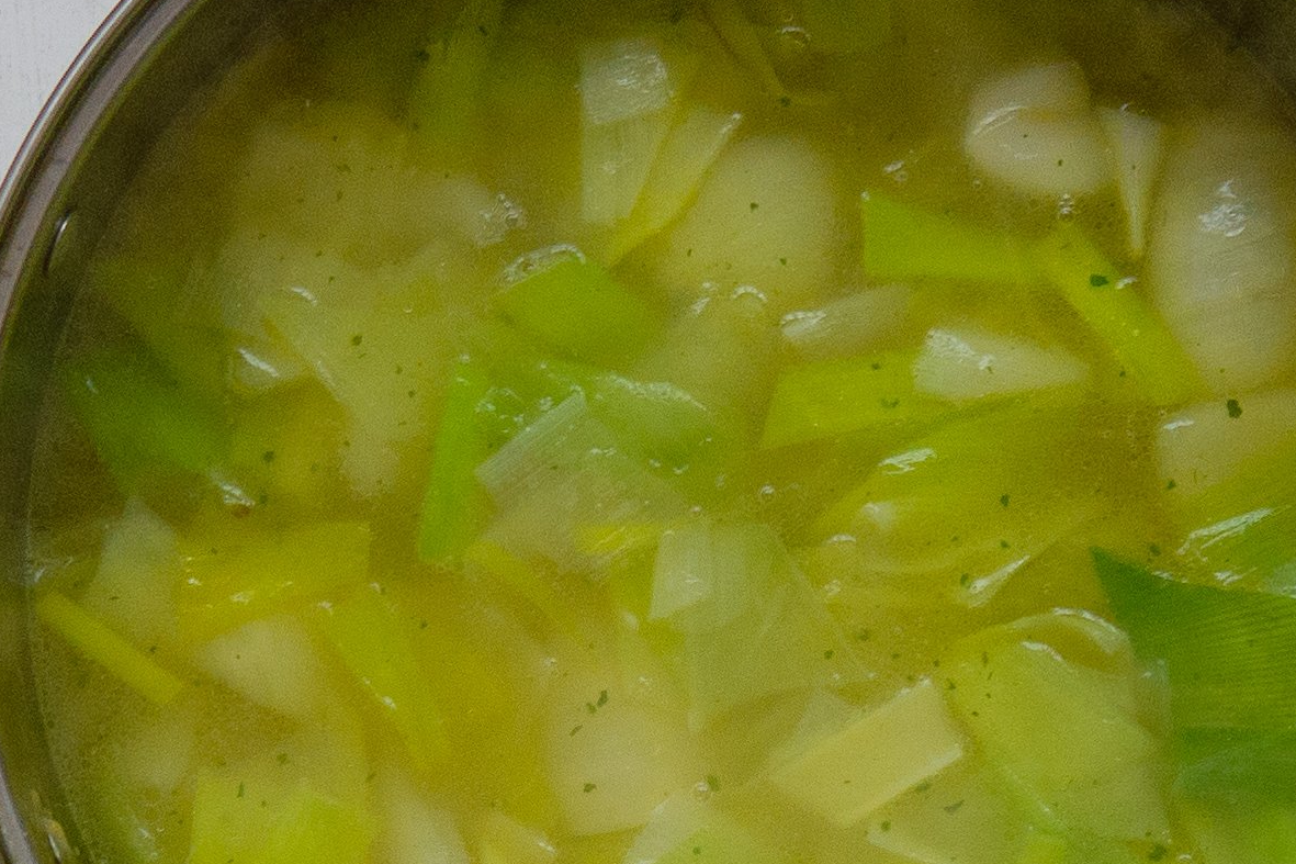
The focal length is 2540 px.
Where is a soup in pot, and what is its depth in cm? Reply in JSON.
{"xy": [746, 570], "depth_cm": 40.6}
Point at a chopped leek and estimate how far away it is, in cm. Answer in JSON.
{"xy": [1236, 653], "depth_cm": 40.6}
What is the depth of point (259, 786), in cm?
40.7
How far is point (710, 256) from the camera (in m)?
0.41
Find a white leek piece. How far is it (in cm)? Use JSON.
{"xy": [872, 756], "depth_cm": 40.7}
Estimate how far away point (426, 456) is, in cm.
40.7
